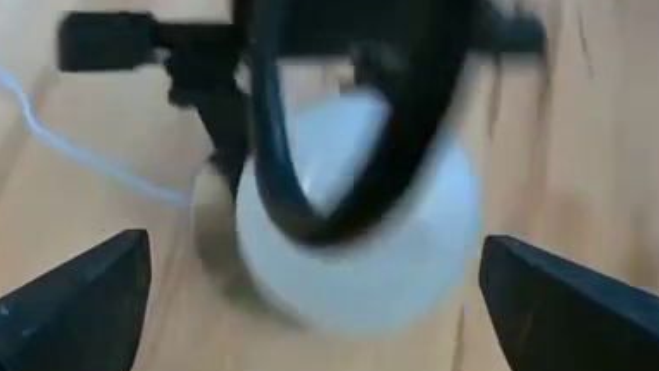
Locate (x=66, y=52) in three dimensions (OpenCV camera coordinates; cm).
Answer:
(-9.0, -4.6, 17.9)

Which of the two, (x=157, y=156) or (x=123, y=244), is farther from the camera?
(x=157, y=156)

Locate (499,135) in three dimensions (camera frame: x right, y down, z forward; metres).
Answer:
(0.106, -0.032, 0.374)

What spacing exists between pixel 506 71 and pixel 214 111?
24.9 cm

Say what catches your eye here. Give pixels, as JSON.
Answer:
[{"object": "bulb", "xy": [366, 283]}]

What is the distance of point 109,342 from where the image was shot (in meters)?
0.084

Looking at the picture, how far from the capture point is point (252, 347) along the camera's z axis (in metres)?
0.296

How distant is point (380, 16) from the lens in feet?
0.525

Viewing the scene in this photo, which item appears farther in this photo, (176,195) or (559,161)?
(559,161)

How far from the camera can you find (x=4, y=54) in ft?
0.983

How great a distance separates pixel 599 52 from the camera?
41.5 cm

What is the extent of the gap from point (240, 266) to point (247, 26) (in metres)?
0.149

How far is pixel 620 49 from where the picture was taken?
0.421 m

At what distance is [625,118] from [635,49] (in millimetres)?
58

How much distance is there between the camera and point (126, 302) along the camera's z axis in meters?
0.091

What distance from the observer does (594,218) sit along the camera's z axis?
37.5 centimetres

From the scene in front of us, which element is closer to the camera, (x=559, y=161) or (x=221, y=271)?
(x=221, y=271)

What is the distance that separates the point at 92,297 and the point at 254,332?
0.755 feet
